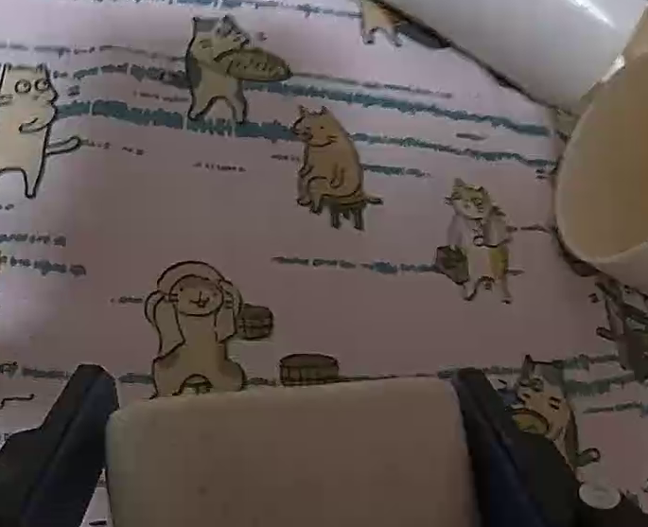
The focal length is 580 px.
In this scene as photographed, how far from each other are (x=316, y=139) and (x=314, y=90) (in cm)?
2.1

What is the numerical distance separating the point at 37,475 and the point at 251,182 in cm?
11.8

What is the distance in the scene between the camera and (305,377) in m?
0.16

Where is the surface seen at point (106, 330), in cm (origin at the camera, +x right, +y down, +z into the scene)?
(-5.7, 1.8, 14.5)

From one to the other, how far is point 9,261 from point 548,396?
0.555 ft

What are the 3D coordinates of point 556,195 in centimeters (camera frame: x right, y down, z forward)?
(9.1, -2.5, 21.2)

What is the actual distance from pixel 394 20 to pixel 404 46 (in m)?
0.01

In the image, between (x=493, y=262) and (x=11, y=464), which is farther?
(x=493, y=262)

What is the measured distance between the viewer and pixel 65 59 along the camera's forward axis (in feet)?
0.56

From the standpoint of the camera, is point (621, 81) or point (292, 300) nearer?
point (292, 300)

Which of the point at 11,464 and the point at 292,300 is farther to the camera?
the point at 292,300

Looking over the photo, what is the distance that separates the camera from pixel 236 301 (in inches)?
6.31

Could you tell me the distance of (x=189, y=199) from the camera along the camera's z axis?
0.550 ft

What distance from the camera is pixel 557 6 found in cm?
18.3

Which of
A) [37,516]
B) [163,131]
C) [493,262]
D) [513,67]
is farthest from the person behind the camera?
[513,67]

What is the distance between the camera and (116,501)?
0.08m

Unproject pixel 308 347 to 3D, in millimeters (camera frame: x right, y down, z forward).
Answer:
(-4, 23, 161)

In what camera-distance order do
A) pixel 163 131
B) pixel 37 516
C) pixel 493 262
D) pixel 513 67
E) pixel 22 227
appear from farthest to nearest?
pixel 513 67 → pixel 493 262 → pixel 163 131 → pixel 22 227 → pixel 37 516

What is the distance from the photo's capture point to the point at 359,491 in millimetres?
84

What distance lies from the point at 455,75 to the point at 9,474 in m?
0.21

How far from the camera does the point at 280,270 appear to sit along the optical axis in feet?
0.55

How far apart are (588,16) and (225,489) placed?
193mm

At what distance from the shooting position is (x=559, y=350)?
187 mm
